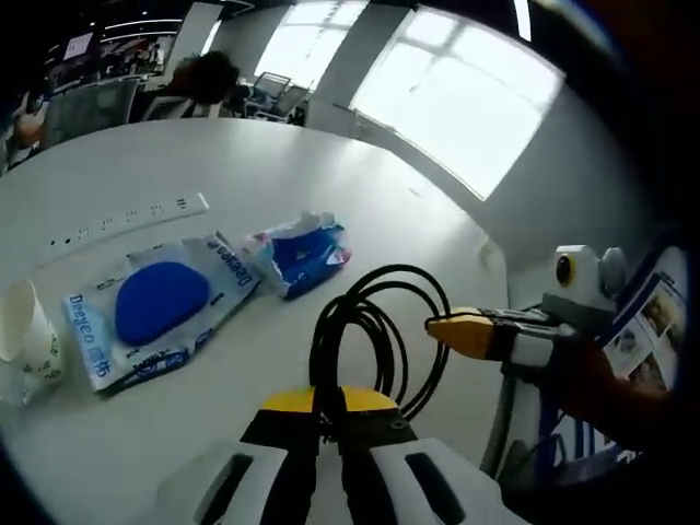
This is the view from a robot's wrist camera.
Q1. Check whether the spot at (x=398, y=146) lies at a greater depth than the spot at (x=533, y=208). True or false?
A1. True.

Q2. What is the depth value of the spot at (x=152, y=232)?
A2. 22.9 cm.

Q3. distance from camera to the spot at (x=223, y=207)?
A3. 31.0 cm.

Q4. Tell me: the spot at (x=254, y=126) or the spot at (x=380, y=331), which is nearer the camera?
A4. The spot at (x=380, y=331).

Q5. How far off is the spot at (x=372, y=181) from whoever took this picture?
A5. 61.3 cm.

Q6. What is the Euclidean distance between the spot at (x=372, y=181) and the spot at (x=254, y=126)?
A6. 42.2 cm.

